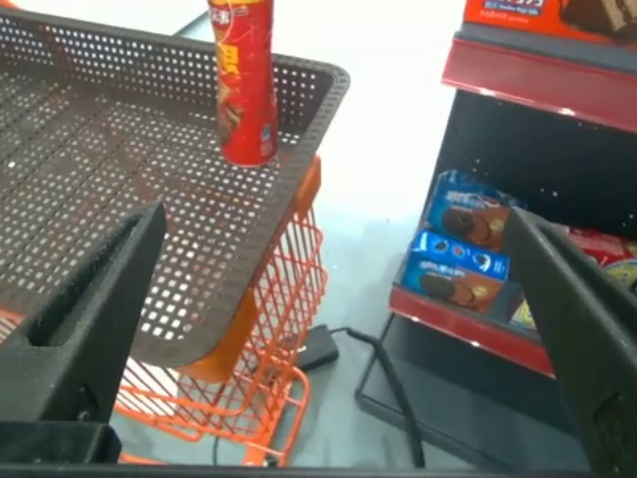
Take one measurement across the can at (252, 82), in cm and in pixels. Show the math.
Actual size: about 4.9 cm
Edge pixels: (218, 84), (272, 82)
Size in the image = sqrt((272 - 218)^2 + (84 - 82)^2) = 54 px
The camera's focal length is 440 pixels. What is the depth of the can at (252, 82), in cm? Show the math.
Depth = focal length * actual size / size in the image = 440 * 4.9 / 54 = 39.9 cm
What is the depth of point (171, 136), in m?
0.502
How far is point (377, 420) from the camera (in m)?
1.016
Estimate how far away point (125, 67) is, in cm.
53.4
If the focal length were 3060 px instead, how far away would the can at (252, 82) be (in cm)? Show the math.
Depth = focal length * actual size / size in the image = 3060 * 4.9 / 54 = 277.7 cm
